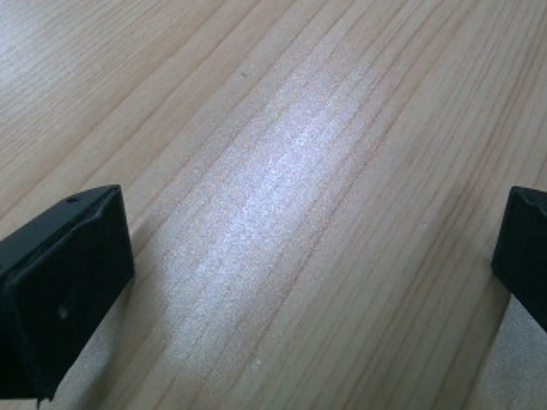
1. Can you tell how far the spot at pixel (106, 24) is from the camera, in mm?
131 mm
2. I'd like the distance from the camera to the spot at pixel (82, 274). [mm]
68 mm
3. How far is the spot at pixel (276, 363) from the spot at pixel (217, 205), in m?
0.044 m
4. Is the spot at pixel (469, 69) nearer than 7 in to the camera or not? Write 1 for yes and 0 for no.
1
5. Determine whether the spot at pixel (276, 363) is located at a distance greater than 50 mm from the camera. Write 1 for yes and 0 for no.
1
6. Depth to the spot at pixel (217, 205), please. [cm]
10.4 cm
